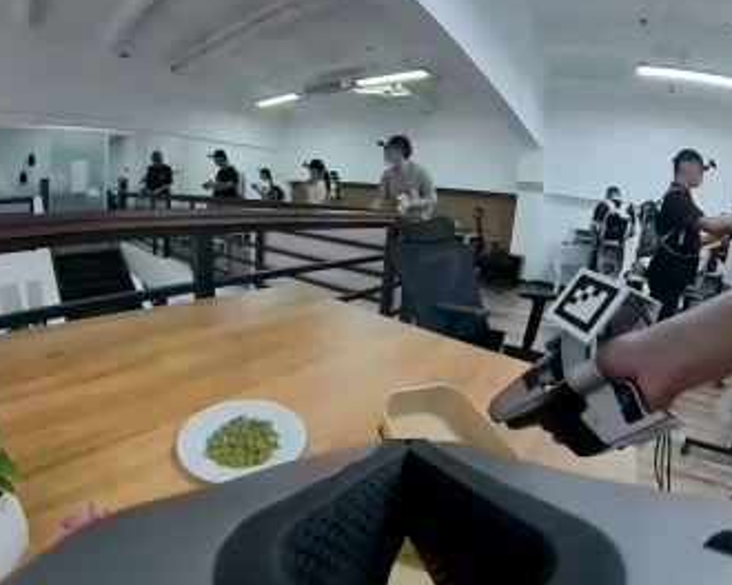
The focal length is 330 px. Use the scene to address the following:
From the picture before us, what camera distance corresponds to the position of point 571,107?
3.878 meters

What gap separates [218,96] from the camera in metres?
5.491

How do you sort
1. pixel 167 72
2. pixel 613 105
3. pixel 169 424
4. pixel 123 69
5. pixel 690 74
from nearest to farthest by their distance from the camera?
pixel 169 424
pixel 690 74
pixel 613 105
pixel 123 69
pixel 167 72

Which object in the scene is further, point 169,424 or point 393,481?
point 169,424

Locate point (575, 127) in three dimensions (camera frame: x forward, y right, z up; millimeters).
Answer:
(3910, 2958, 2364)

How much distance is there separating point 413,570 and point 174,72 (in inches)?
275.39

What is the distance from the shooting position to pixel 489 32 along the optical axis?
2150 mm

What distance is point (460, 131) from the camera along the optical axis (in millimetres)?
4821

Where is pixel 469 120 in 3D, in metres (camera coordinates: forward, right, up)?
(4.714, 1.585, 2.710)

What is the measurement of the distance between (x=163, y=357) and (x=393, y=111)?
18.750 ft

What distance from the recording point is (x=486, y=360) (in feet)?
2.251

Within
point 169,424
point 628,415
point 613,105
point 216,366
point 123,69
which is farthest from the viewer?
point 123,69

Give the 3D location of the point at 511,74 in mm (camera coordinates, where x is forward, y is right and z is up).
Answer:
(2681, 1372, 2123)

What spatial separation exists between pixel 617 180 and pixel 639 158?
1.471ft

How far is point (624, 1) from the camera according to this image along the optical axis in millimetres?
2098

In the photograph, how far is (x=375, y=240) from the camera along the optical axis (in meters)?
2.126

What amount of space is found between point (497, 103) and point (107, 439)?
3.528 metres

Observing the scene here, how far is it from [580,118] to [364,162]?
353.8 centimetres

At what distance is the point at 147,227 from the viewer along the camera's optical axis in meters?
0.852

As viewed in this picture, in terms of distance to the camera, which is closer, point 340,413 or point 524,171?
point 340,413

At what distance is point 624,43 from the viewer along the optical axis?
271.3cm

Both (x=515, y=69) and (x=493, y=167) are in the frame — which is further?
(x=493, y=167)

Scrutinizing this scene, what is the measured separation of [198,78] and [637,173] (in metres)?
7.338
